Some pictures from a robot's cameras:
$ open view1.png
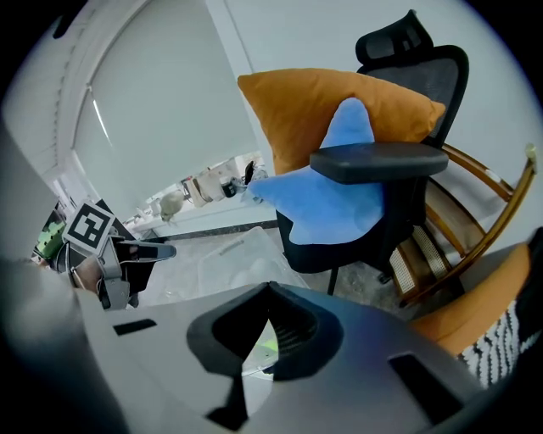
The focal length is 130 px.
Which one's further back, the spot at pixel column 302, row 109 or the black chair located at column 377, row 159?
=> the spot at pixel column 302, row 109
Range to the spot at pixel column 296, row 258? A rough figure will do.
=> around 35 centimeters
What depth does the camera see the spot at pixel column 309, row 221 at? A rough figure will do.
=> around 22 centimeters
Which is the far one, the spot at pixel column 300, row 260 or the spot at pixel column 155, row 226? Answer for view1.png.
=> the spot at pixel column 155, row 226
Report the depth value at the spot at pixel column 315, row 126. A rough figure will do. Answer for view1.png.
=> around 17 centimeters
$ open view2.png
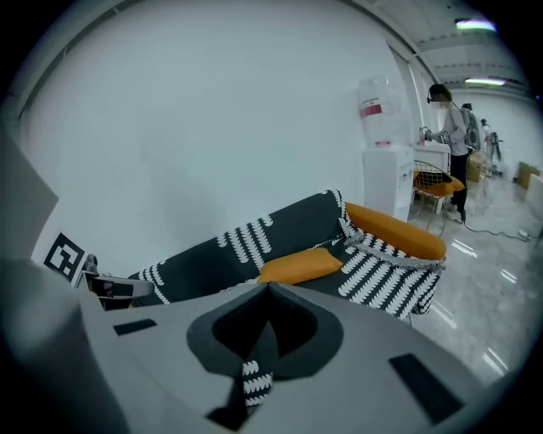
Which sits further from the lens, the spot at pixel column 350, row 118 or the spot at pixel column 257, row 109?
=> the spot at pixel column 350, row 118
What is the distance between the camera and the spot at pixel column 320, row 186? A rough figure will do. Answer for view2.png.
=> around 74 centimeters
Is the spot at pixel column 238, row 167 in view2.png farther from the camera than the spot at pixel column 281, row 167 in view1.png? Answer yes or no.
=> yes
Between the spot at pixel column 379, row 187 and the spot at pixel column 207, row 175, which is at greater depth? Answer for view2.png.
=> the spot at pixel column 379, row 187
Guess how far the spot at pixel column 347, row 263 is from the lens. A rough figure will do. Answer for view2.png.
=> around 54 centimeters
